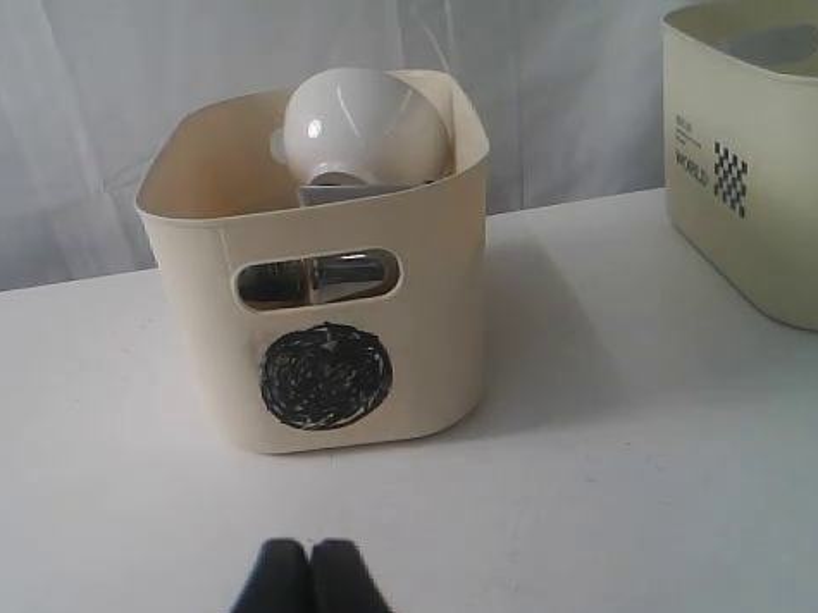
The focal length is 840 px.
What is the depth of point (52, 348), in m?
0.631
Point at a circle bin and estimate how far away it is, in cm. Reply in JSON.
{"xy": [371, 369], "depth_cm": 42.0}
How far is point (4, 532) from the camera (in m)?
0.444
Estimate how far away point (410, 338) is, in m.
0.410
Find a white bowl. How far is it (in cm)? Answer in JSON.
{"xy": [359, 124], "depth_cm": 50.7}
